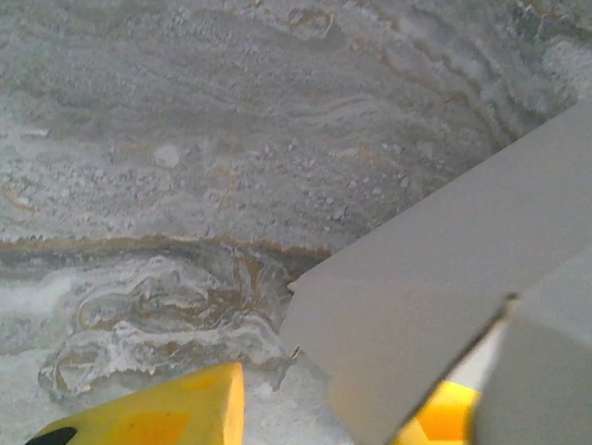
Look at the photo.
Quick one: depth of the spot at pixel (239, 151)?
A) 4.8 cm
B) 19.6 cm
C) 9.7 cm
D) 39.4 cm
B) 19.6 cm

Is the spot at pixel (226, 113) at less than 47 cm from the camera?
A) No
B) Yes
B) Yes

Kindly provide the distance between the spot at pixel (239, 151) and the spot at pixel (82, 407).
A) 24.8 cm
B) 12.9 cm
C) 47.5 cm
D) 91.0 cm
B) 12.9 cm

The spot at pixel (82, 407) is how far from the camera?
A) 31.6 cm
B) 56.4 cm
C) 17.7 cm
C) 17.7 cm

Looking at this photo, what's the depth of the spot at pixel (201, 357)?
A) 18.9 cm
B) 35.0 cm
A) 18.9 cm

